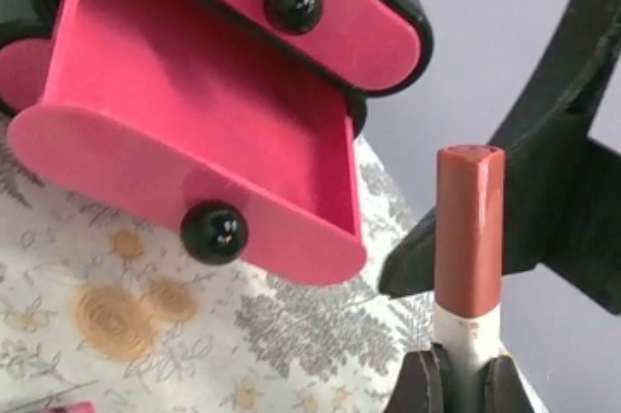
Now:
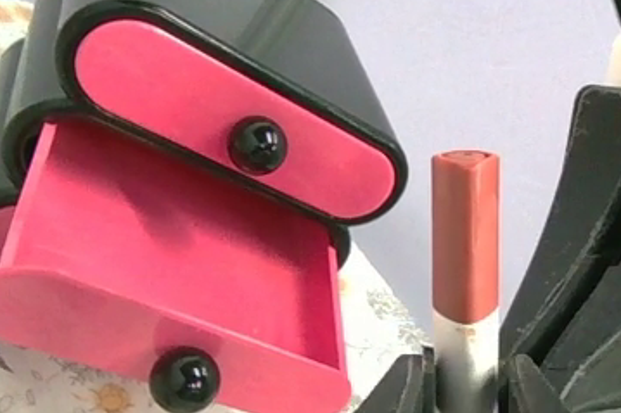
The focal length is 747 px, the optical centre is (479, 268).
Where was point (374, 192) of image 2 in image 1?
[399, 66]
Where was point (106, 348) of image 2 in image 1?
[139, 193]
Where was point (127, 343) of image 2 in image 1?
[159, 190]
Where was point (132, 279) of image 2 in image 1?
[158, 127]
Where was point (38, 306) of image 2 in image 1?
[78, 145]
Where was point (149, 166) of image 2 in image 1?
[171, 13]
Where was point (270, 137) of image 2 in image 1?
out of view
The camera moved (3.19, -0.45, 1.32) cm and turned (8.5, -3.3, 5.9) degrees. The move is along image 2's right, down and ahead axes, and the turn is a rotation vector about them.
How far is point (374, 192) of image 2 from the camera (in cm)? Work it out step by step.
Match in image 1: (399, 66)
Lens distortion: small
Corrected for the turn = (399, 66) rotated by (-8.5, 3.3, -5.9) degrees = (430, 188)
Disparity in x = 430 - 374 = 56 px
Pixels from centre = 430 - 479 = -49 px
Depth = (focal length * move right - pixels from centre * move ahead) / disparity = (747 * 3.19 - (-49) * 1.32) / 56 = (2382.93 - (-64.68)) / 56 = 2447.61 / 56 = 43.7 cm
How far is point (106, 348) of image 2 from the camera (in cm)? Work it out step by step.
Match in image 1: (139, 193)
Lens distortion: small
Corrected for the turn = (139, 193) rotated by (-8.5, 3.3, -5.9) degrees = (190, 337)
Disparity in x = 190 - 106 = 84 px
Pixels from centre = 190 - 479 = -289 px
Depth = (focal length * move right - pixels from centre * move ahead) / disparity = (747 * 3.19 - (-289) * 1.32) / 84 = (2382.93 - (-381.48)) / 84 = 2764.41 / 84 = 32.9 cm
